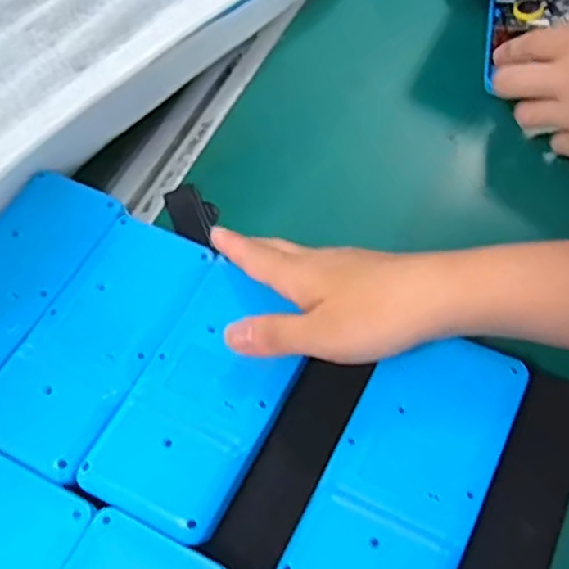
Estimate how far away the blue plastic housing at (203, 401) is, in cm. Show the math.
Edge pixels: (273, 292), (134, 517)
Real span ≈ 13.0 cm
Span in pixels = √((273 - 134)² + (517 - 292)²) = 264 px
Focal length ≈ 650 px
Distance = focal length · real span / span in pixels = 650 · 13.0 / 264 = 32.0 cm
